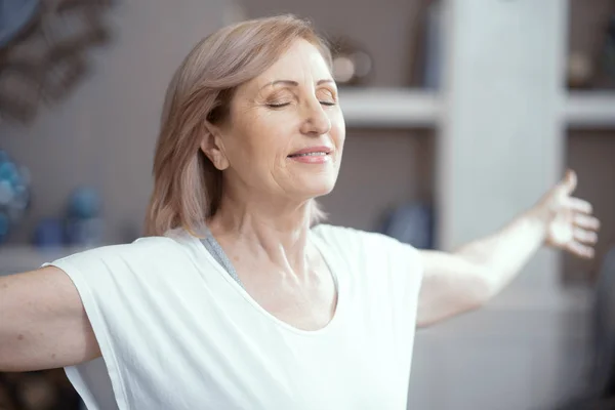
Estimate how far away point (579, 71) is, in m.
2.504
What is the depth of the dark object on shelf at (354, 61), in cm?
245.1
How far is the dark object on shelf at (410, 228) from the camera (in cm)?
246.1
